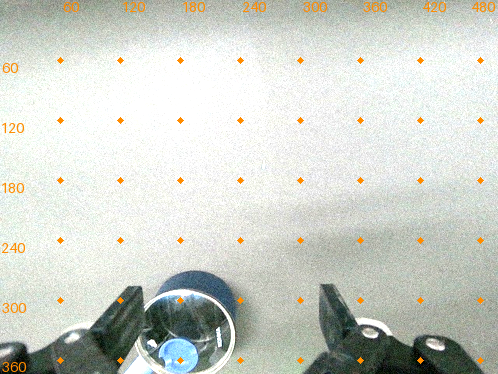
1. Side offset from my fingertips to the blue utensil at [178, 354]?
10.3 cm left.
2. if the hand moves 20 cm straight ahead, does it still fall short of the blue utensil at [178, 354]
Yes.
